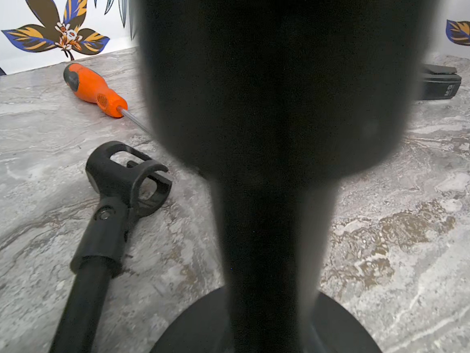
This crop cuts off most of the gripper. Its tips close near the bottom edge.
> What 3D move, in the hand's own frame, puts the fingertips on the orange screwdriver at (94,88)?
Shift 7.4 inches to the left, 1.3 inches up and 9.2 inches forward.
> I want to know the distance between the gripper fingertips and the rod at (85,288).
3.8 inches, roughly.
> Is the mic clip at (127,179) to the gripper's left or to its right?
Left, that's it.
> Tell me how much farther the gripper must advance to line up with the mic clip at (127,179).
I'd say 3.5 inches.
